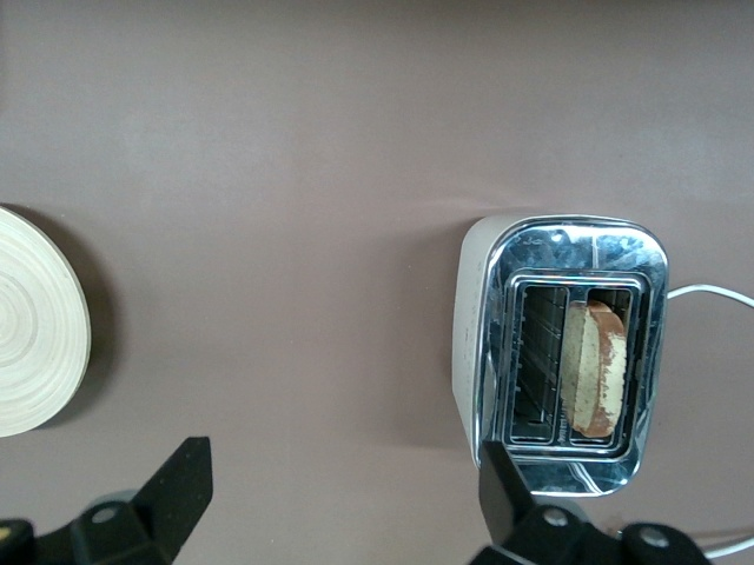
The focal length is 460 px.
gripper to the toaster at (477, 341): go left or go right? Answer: Right
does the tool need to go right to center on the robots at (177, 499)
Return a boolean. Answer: False
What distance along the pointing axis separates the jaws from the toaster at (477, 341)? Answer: 22 centimeters
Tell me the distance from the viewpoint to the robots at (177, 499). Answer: 12 centimeters
